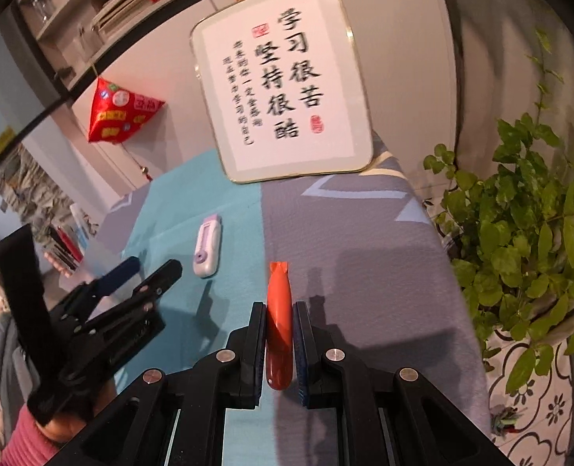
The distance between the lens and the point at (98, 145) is 22.1 inches.
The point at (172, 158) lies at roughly 25.5 inches from the camera.
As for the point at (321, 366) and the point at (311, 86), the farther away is the point at (311, 86).
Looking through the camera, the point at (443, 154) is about 16.6 inches away.
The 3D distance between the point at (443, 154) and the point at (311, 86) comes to 14.5 inches.
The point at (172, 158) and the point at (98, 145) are 10.9 inches apart.
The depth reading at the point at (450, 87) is 18.5 inches.
